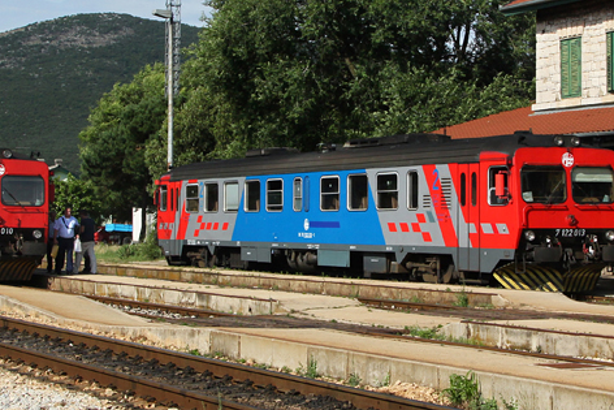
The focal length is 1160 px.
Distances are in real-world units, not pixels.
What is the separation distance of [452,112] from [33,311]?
71.8ft

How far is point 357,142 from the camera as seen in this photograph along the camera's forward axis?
2439cm

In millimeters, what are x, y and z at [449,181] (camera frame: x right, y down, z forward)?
(2560, -418, 20753)

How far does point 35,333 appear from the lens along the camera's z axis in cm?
1581

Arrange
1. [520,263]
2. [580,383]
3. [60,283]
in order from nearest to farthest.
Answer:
[580,383], [520,263], [60,283]

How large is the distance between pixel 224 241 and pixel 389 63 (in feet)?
43.4

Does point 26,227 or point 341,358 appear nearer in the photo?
point 341,358

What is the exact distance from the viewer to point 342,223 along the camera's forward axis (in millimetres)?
23780

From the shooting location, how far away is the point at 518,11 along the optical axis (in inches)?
1211

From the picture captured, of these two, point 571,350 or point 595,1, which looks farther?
point 595,1

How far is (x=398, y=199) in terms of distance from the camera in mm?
22120

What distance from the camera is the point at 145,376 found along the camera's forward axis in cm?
1184

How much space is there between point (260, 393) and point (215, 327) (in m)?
4.60

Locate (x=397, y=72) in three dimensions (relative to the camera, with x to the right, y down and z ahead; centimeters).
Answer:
(307, -451, 3912)

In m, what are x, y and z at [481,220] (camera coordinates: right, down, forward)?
(3.08, 0.28, 20.36)

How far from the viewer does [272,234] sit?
86.5ft

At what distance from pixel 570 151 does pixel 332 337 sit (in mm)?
8397

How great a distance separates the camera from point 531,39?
4327cm

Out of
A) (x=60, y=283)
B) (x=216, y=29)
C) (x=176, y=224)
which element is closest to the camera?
(x=60, y=283)

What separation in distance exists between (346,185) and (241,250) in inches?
208

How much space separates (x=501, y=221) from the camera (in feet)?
65.5

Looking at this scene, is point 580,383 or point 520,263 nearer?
point 580,383

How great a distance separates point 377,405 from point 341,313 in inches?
324
